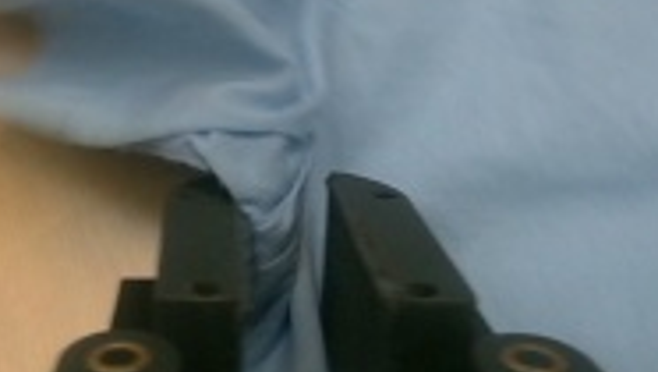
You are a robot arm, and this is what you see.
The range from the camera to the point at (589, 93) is 11 centimetres.
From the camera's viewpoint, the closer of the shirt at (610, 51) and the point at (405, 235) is the point at (405, 235).
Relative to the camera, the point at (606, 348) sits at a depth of 10 centimetres.
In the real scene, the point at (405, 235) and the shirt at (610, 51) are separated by 5 centimetres, point to point.
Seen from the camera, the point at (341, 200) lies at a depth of 10 centimetres.
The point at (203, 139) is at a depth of 10 centimetres.
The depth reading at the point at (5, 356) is 11 centimetres.
